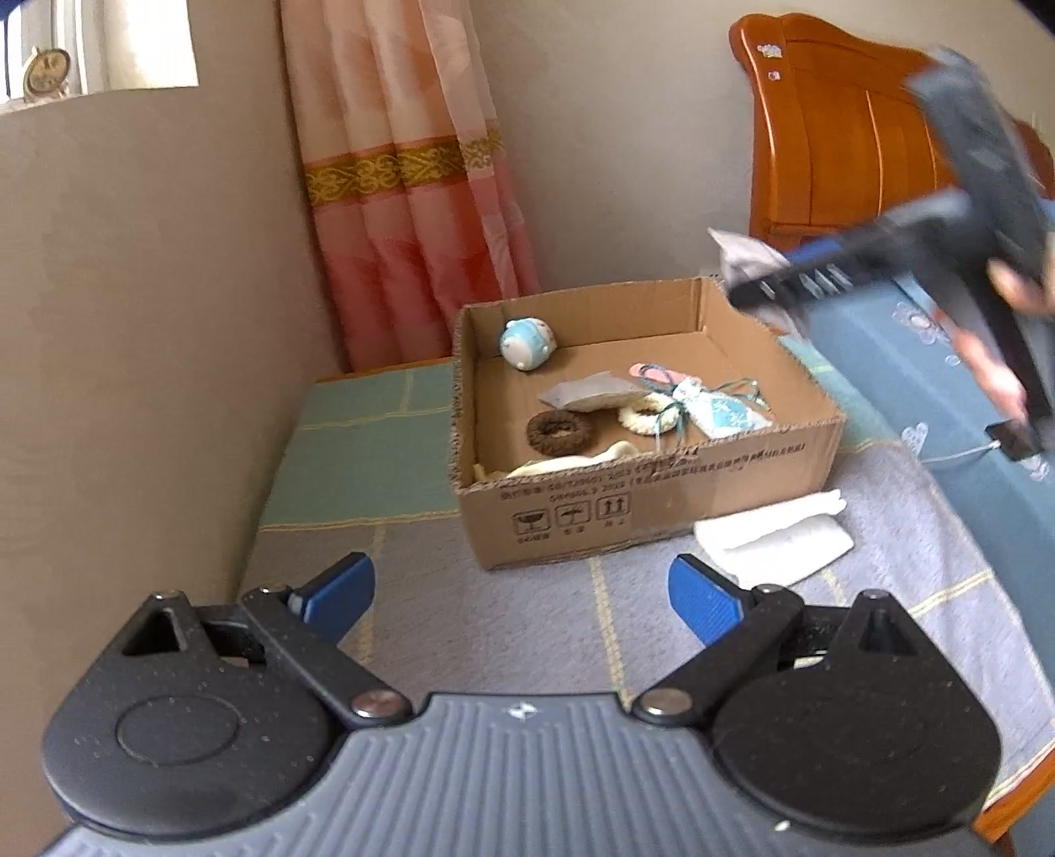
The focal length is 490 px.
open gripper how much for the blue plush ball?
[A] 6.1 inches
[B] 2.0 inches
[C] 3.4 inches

B

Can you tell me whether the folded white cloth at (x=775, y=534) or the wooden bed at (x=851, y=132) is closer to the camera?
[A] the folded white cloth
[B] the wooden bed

A

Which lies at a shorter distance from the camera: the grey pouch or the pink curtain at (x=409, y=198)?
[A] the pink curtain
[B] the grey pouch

B

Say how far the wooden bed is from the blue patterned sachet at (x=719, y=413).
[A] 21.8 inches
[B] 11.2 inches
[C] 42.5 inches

C

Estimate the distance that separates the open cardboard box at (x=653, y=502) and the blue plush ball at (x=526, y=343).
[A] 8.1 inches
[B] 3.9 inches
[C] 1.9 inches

A

